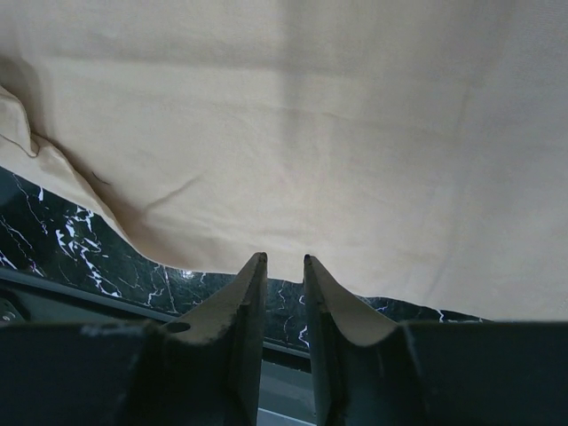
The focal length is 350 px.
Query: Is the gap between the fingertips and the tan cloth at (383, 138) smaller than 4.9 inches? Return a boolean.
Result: true
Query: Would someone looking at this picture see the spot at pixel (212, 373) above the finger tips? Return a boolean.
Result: false
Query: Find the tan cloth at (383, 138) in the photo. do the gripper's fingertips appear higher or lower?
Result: lower
